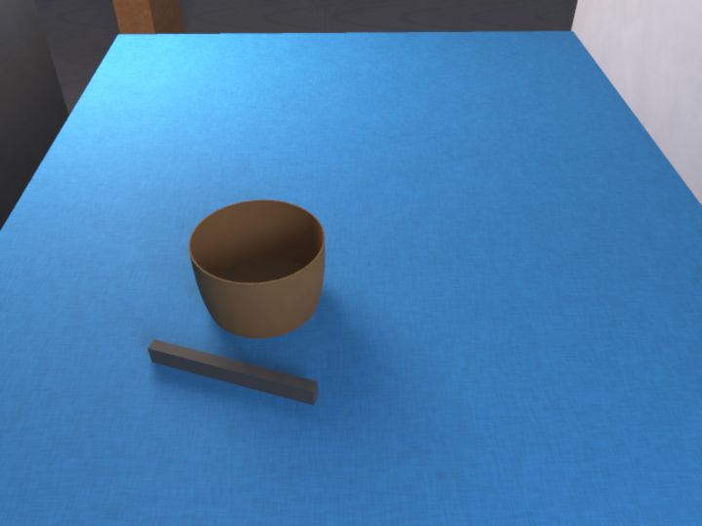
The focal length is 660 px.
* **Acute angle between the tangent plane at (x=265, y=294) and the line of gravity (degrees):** 1
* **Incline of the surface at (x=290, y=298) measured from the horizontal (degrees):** 87
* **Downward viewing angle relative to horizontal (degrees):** 41
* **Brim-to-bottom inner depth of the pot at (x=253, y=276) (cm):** 8.1
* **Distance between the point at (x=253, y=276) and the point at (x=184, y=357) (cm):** 15.2
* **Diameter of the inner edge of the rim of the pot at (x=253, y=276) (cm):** 14.4
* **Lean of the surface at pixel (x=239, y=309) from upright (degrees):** 4
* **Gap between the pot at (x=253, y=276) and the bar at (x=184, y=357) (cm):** 4.4
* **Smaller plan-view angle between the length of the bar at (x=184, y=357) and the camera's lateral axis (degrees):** 18
